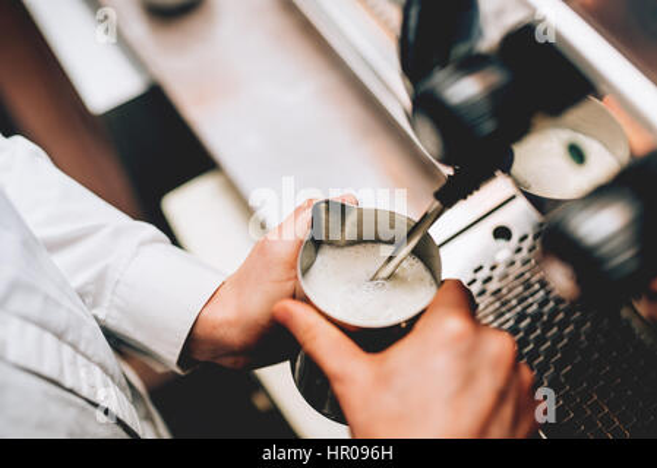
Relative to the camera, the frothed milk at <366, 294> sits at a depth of 49.5 cm.
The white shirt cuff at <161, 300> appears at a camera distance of 61.4 cm.
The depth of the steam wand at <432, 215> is 45.3 cm.
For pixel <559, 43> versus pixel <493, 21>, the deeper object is pixel <493, 21>.
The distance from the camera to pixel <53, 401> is 48.7 cm.
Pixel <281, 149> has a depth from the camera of 72.8 cm.
